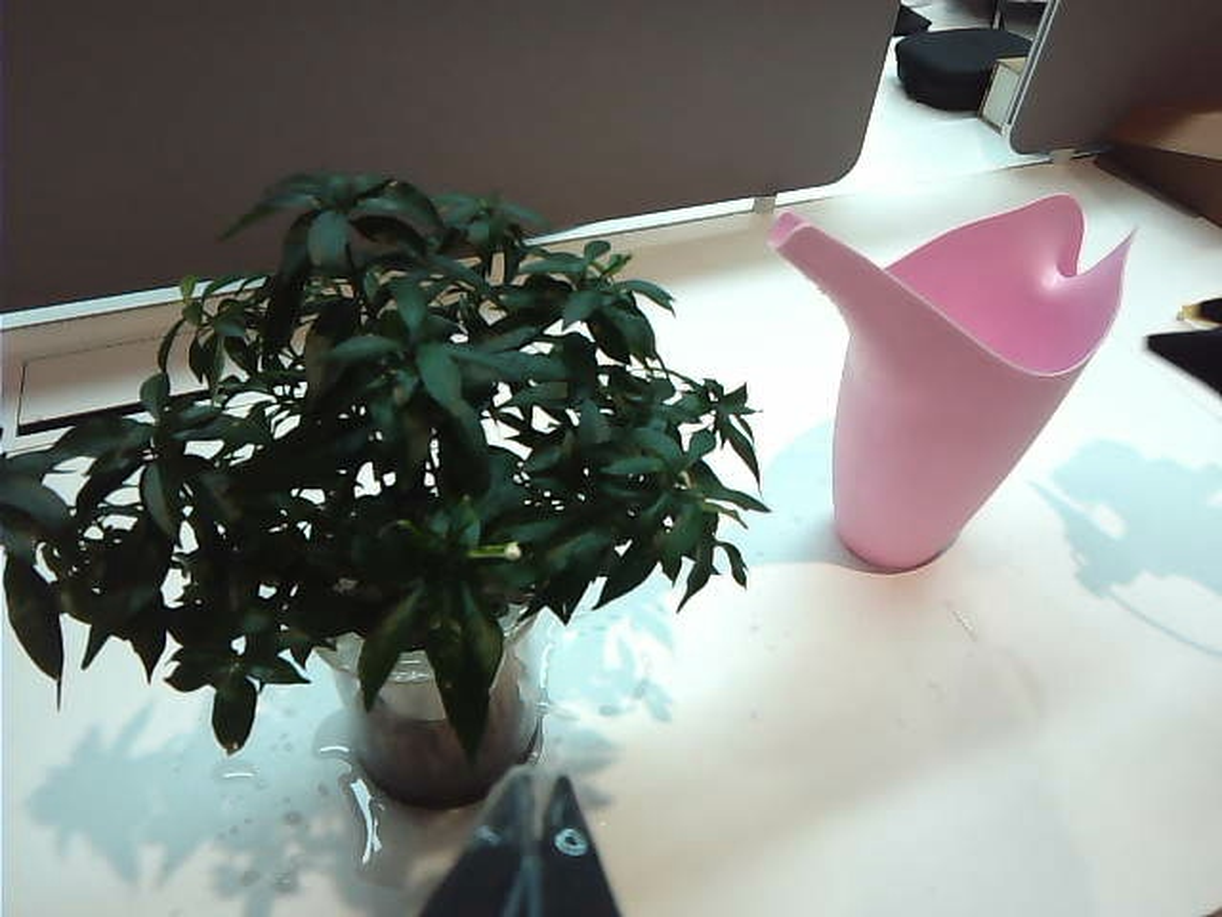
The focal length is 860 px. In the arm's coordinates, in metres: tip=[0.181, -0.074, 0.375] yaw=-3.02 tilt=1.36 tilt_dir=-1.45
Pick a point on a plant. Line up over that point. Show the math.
Plant: at (403, 461)
Going straight down, the gripper lands: below the image
Gap right in the image ~ -0.050 m
Gap up in the image ~ 0.124 m
Image right, in the arm's axes = (cos(yaw), sin(yaw)) = (cos(-3.02), sin(-3.02)) = (-0.993, -0.121)
Image up, in the arm's axes = (-sin(yaw), cos(yaw)) = (0.121, -0.993)
Move = gap right * image right + gap up * image up = -0.050 * (-0.993, -0.121) + 0.124 * (0.121, -0.993) = (0.065, -0.117) m
Goal = tip + move = (0.181, -0.074) + (0.065, -0.117) = (0.246, -0.191) m
Distance to move = sqrt(0.065**2 + (-0.117)**2) = 0.134 m
Already lined up (within 0.02 m)? 0.134 >= 0.02, so no
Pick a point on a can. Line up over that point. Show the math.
Can: at (955, 383)
Going straight down, the gripper lands: below the image
Gap right in the image ~ 0.176 m
Gap up in the image ~ 0.315 m
Image right, in the arm's axes = (cos(yaw), sin(yaw)) = (cos(-3.02), sin(-3.02)) = (-0.993, -0.121)
Image up, in the arm's axes = (-sin(yaw), cos(yaw)) = (0.121, -0.993)
Move = gap right * image right + gap up * image up = 0.176 * (-0.993, -0.121) + 0.315 * (0.121, -0.993) = (-0.137, -0.334) m
Goal = tip + move = (0.181, -0.074) + (-0.137, -0.334) = (0.044, -0.408) m
Distance to move = sqrt((-0.137)**2 + (-0.334)**2) = 0.361 m
Already lined up (within 0.02 m)? 0.361 >= 0.02, so no
